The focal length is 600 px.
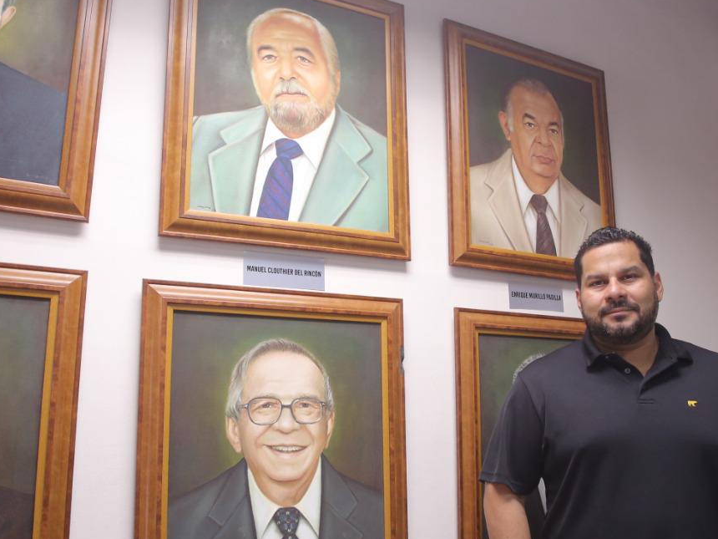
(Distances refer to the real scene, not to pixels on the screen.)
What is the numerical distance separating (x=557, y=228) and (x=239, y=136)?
42.1 inches

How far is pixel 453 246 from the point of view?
180 centimetres

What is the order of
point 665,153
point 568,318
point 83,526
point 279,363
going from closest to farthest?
point 83,526, point 279,363, point 568,318, point 665,153

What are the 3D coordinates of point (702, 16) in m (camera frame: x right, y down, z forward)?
(1.51, -1.10, 2.68)

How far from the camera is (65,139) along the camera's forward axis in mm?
1437

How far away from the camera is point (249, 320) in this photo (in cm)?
151

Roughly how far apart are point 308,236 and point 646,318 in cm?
90

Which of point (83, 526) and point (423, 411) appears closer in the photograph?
point (83, 526)

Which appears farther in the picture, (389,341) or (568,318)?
(568,318)

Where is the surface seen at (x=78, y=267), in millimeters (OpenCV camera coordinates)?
(-643, 1, 1404)

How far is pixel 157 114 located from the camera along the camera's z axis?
1.56m

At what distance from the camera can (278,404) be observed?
4.90 ft

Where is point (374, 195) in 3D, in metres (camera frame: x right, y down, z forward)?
(0.05, -0.21, 1.73)

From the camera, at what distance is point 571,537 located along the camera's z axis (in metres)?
1.36

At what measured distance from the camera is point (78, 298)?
1364 mm

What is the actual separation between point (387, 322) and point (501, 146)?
745 mm

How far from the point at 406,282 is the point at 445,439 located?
1.53 feet

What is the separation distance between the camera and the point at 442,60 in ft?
6.49

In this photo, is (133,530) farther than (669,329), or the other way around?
(669,329)

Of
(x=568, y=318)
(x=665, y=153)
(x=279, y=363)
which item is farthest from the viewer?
(x=665, y=153)

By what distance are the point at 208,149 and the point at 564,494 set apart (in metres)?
1.23

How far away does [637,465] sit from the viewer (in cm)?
134

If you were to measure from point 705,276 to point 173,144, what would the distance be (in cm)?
201
